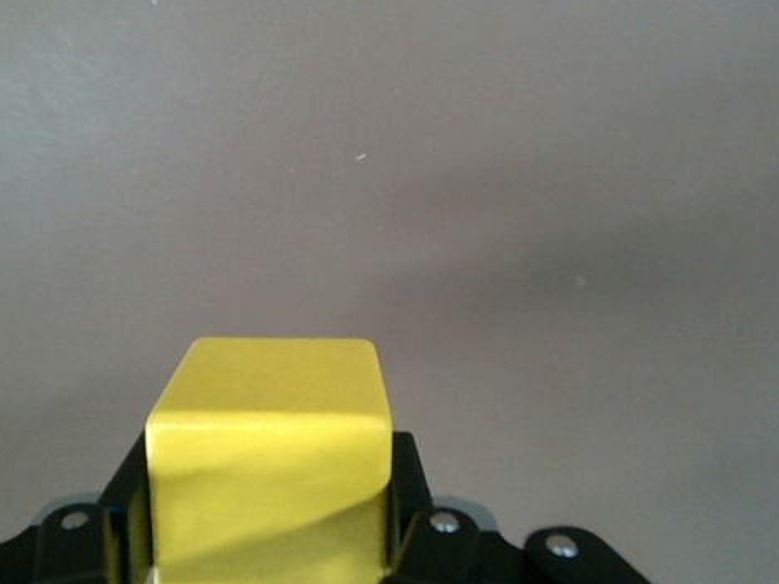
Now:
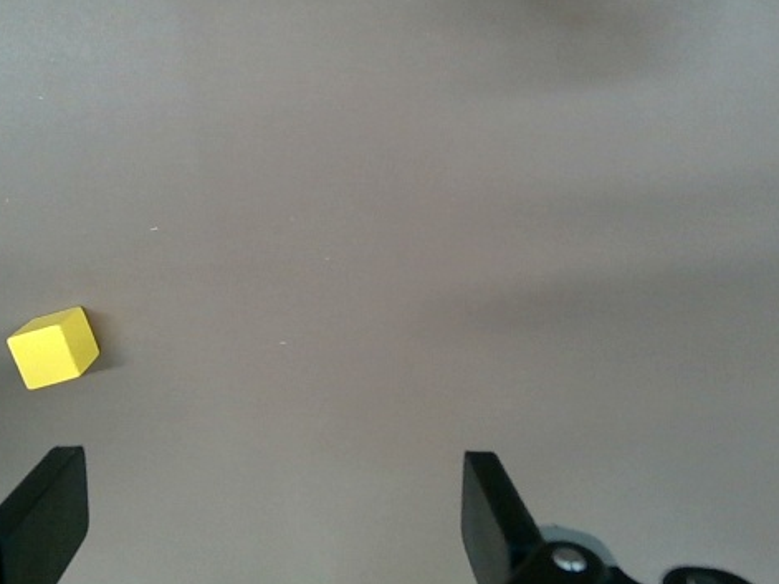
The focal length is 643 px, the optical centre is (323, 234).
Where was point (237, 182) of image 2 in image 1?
[465, 49]
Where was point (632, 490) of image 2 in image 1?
out of view
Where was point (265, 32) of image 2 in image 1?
out of view
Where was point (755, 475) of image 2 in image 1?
out of view
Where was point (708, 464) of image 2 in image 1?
out of view
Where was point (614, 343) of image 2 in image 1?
out of view
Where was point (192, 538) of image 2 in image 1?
out of view
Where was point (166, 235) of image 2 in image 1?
[375, 157]
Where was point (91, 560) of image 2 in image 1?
out of view
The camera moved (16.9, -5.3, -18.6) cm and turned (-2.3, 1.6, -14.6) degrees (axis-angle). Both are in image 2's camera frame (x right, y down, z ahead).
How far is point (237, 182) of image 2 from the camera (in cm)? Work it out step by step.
Same point in image 1: (465, 49)
Lens distortion: small
Without the rotation = (465, 49) rotated by (2.3, -1.6, 14.6) degrees = (493, 62)
Disparity in x = 493 - 237 = 256 px
Pixels from centre = 493 - 323 = 170 px
Depth = (focal length × move right - pixels from centre × move ahead) / disparity = (643 × 16.9 - 170 × (-18.6)) / 256 = (10866.7 - (-3162)) / 256 = 14028.7 / 256 = 54.8 cm
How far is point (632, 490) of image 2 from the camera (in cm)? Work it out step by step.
Same point in image 1: out of view, so can't triangulate
Estimated depth ≈ 59.6 cm
